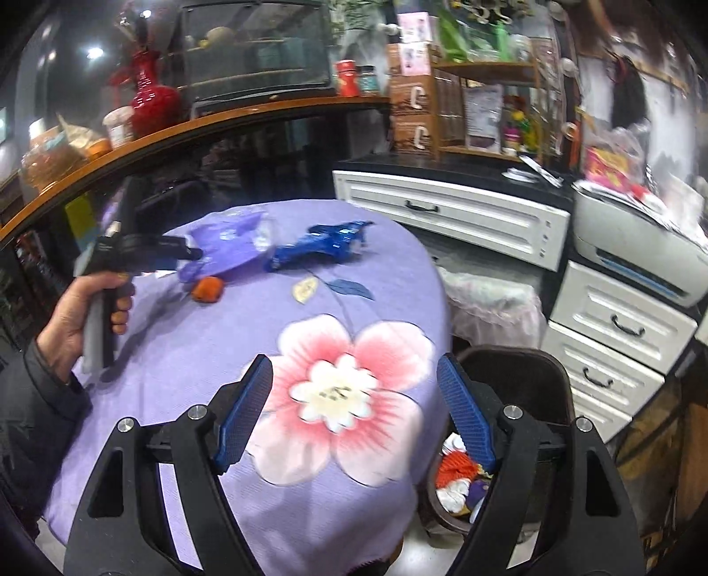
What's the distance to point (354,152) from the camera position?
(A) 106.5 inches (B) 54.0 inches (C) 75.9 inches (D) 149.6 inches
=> (B)
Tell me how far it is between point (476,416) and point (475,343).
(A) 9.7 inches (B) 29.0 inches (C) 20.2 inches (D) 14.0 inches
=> (B)
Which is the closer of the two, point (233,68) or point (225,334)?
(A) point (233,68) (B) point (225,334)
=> (B)
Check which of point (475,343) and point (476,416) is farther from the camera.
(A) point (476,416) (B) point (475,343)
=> (B)
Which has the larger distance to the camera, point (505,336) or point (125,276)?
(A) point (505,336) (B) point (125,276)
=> (A)
